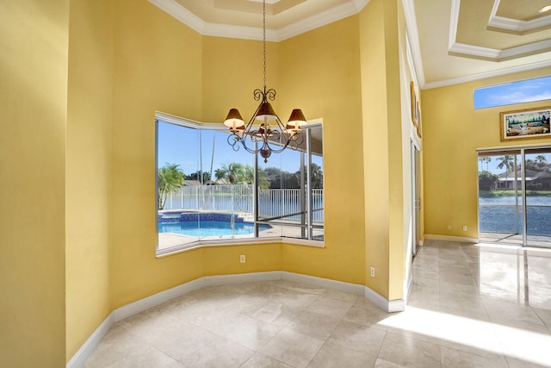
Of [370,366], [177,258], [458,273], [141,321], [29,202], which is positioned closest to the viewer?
[29,202]

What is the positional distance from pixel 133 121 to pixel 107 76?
20.0 inches

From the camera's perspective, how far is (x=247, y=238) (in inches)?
156

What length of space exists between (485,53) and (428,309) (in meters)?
5.13

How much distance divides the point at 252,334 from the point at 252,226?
177cm

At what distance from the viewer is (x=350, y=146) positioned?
3.41 metres

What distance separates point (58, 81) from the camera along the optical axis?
1070mm

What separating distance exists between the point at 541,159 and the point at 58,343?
809 cm

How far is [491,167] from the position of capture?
5.93 m

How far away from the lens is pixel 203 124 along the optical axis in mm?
3674

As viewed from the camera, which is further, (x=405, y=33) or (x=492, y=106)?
(x=492, y=106)

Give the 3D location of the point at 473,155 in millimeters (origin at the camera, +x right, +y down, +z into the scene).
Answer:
(4738, -681, 6051)

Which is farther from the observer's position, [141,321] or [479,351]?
[141,321]

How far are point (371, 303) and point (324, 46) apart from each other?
139 inches

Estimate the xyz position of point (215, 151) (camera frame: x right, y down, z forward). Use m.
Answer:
(-0.91, -0.50, 3.84)

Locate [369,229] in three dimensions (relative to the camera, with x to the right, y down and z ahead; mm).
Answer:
(1206, 584, 3229)

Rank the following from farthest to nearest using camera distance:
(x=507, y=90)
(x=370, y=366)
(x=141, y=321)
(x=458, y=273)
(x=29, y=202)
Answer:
(x=507, y=90)
(x=458, y=273)
(x=141, y=321)
(x=370, y=366)
(x=29, y=202)

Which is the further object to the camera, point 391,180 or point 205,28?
point 205,28

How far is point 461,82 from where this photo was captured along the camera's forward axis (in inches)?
239

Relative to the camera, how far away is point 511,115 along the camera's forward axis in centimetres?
563

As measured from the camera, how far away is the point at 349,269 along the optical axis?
3438 mm

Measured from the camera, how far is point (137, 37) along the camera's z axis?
2.93 m

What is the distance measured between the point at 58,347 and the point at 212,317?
1983 millimetres
